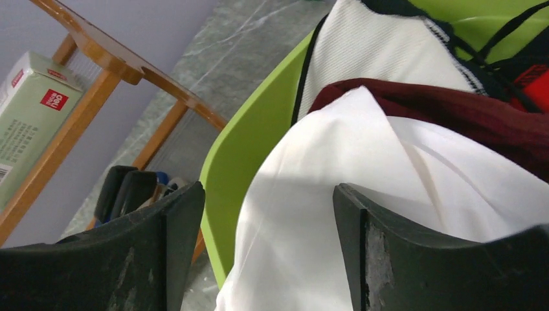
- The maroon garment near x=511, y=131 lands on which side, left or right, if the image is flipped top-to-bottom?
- Right.
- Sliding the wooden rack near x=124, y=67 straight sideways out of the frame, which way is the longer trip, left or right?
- Right.
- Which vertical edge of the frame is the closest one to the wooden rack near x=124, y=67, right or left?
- Left.
